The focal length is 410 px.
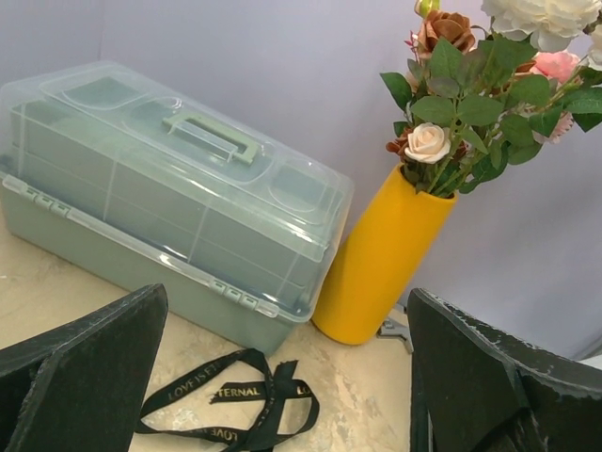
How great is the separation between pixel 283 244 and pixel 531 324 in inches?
22.90

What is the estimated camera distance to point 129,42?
68.6cm

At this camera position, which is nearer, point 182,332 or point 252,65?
point 182,332

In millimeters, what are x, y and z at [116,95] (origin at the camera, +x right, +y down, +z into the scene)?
(-231, -163, 507)

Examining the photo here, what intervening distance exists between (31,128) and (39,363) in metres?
0.46

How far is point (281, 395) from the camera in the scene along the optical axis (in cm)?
51.6

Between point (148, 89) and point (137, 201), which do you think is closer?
point (137, 201)

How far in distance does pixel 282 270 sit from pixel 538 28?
0.32 m

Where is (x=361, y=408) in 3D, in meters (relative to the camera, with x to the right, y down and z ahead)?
(0.083, 0.249, 0.551)

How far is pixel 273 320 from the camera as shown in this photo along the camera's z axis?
487mm

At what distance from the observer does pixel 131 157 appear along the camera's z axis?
0.44 metres

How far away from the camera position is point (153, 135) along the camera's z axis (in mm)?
468

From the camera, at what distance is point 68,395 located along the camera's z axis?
0.281 feet

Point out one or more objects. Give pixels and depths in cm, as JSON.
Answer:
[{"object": "flowers", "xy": [426, 141], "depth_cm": 41.1}, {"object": "vase", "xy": [377, 254], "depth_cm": 53.7}]

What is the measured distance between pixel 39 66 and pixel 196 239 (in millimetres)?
389

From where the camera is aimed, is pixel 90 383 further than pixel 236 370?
No

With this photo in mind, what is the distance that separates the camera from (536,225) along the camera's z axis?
665mm

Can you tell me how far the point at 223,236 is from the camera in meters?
0.45
